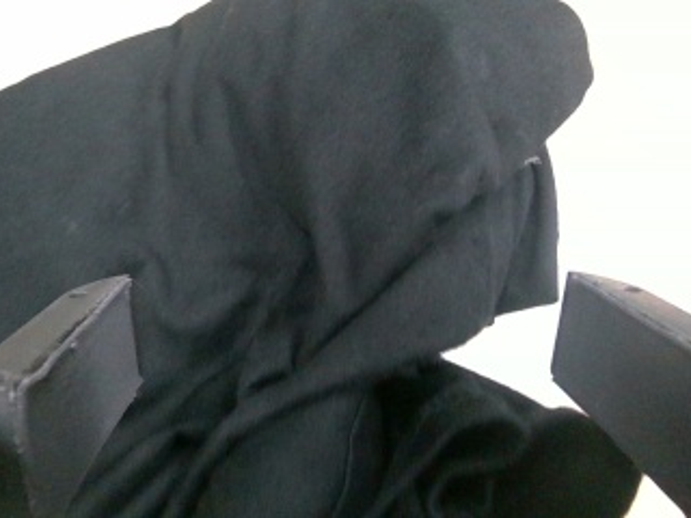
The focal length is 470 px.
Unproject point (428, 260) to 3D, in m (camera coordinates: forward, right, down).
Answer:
(0.102, 0.017, 0.000)

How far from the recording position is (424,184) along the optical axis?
0.100 m

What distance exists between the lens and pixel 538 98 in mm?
106

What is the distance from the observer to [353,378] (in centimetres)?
8.7

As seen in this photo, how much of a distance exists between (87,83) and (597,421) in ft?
0.527

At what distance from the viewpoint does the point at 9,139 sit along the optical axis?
0.122 m

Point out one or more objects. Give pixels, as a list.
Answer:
- garment (299, 195)

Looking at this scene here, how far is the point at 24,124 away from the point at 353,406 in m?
0.120

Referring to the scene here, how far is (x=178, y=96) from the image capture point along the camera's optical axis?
0.143 m

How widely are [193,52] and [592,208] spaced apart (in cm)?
17.4

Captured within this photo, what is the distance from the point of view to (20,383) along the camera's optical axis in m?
0.053

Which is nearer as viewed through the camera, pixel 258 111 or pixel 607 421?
pixel 607 421

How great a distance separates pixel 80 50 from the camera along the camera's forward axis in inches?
7.30

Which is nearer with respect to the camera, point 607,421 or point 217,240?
point 607,421

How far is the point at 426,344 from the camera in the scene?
0.285ft

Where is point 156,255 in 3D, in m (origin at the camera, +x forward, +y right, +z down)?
(0.127, -0.053, -0.001)

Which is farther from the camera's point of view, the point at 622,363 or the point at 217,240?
the point at 217,240

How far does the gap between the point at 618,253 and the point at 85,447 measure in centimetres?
21.2
